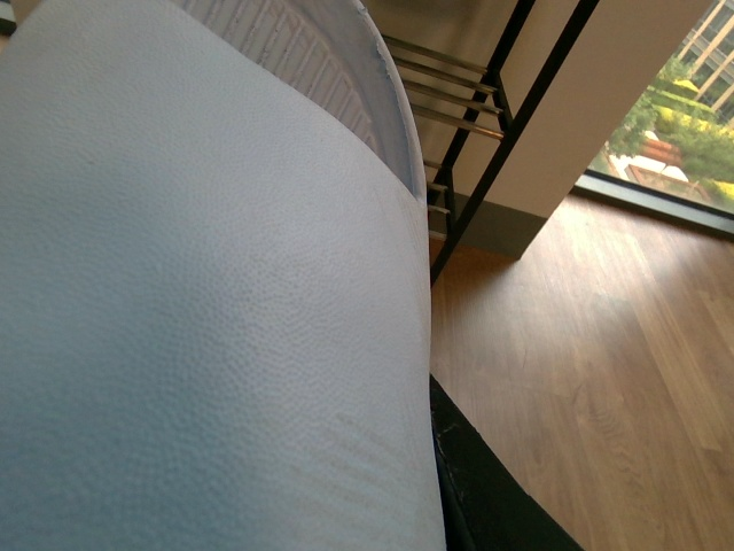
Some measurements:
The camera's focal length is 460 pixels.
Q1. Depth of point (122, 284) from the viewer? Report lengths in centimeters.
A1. 6.2

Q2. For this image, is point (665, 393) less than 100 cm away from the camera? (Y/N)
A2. Y

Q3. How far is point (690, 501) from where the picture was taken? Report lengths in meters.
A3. 0.673

